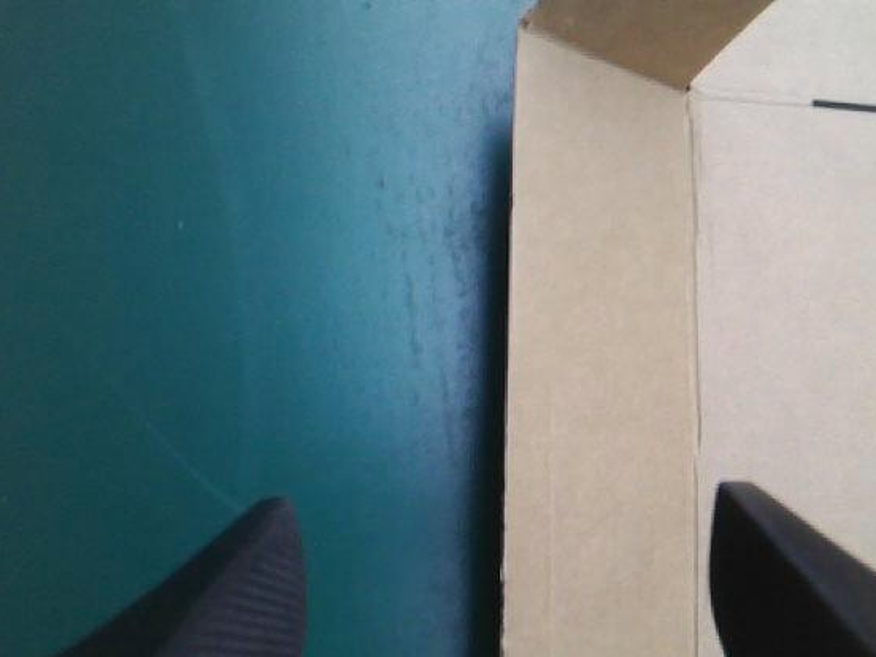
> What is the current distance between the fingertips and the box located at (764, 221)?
28.2 centimeters.
